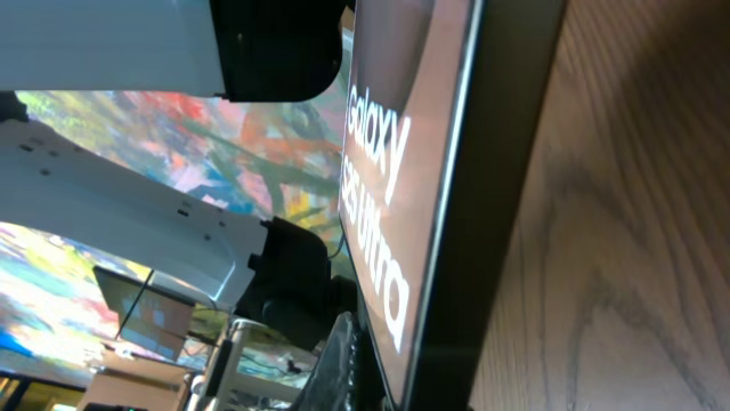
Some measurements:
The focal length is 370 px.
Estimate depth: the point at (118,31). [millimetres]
188 millimetres
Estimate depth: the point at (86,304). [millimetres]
2279 millimetres
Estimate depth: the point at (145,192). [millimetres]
276 millimetres
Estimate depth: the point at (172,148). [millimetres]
1083 millimetres
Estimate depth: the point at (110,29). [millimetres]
187 millimetres
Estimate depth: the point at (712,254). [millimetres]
166 millimetres
